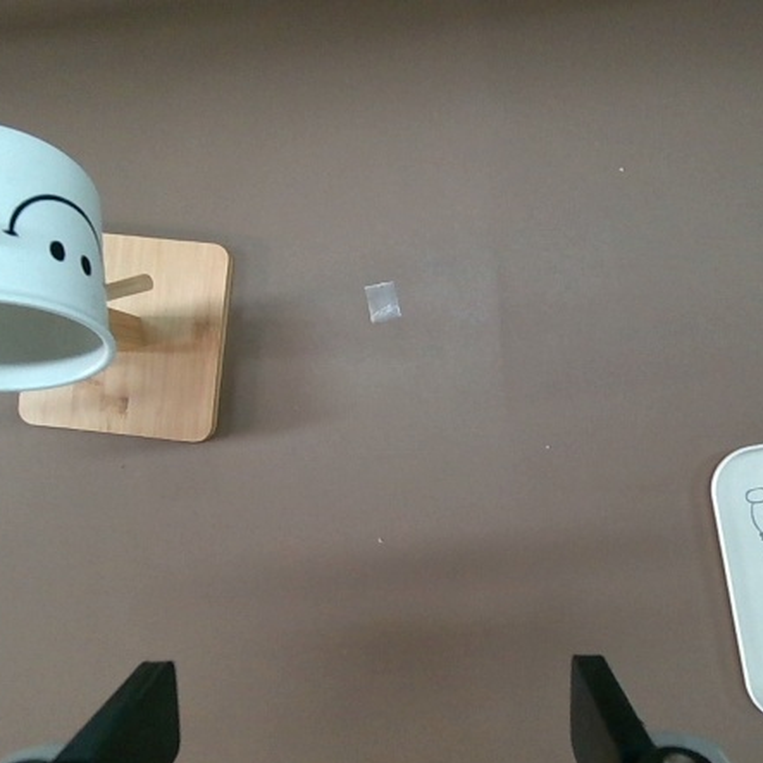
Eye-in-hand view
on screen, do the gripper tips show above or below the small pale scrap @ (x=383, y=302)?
below
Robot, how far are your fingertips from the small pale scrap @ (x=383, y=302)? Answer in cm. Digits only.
40.6
